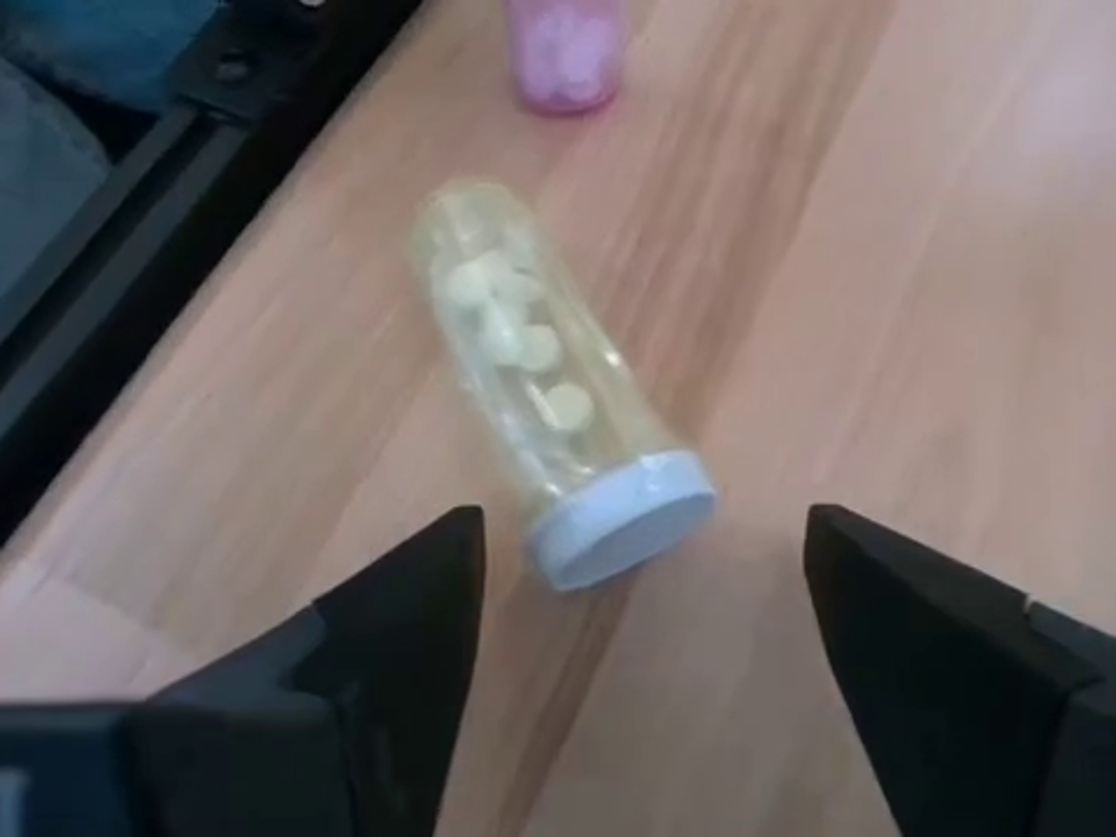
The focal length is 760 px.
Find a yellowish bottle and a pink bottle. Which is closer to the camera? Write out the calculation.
Yellowish bottle: pixel (617, 487), depth ≈ 10.1 cm
Pink bottle: pixel (580, 70), depth ≈ 14.3 cm
Depths: 10.1 < 14.3
Closer: yellowish bottle
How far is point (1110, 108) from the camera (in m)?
0.15
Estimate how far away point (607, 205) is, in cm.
14.4
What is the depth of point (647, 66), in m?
0.16
